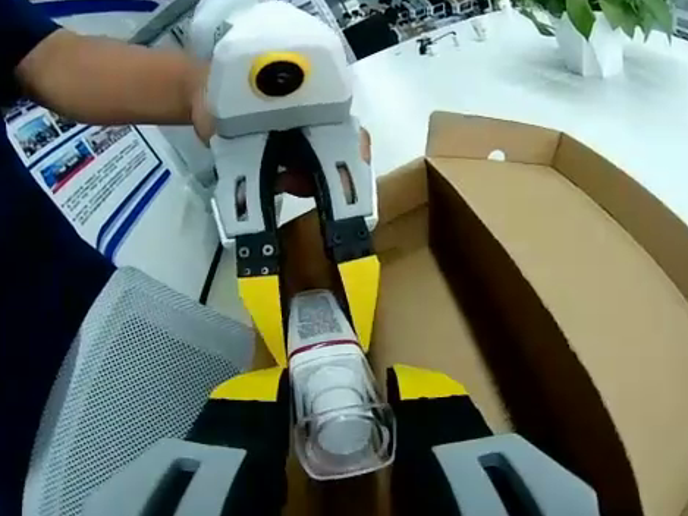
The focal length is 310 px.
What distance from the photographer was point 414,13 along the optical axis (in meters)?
4.42

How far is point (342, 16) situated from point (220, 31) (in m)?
5.82

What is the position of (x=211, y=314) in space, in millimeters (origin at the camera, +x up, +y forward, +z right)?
(-60, 296, -136)

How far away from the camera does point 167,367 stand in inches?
9.59

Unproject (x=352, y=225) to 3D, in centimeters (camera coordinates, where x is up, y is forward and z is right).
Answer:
(1.7, 15.5, 0.4)

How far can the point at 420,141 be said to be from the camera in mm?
452

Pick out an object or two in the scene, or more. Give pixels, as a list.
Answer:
- white worktop [628,107]

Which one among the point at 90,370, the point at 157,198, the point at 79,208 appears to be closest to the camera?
the point at 90,370

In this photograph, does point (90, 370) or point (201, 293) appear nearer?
point (90, 370)

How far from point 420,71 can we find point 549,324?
2.795ft

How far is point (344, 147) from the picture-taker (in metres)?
0.16

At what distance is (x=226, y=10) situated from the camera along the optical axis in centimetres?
10.8

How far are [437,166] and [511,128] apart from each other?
0.304 ft

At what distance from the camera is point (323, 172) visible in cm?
16.0

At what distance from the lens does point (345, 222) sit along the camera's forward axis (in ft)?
0.51

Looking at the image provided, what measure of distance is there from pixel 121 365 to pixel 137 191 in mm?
1724

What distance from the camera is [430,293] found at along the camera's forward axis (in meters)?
0.26

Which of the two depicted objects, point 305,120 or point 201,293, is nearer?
point 305,120
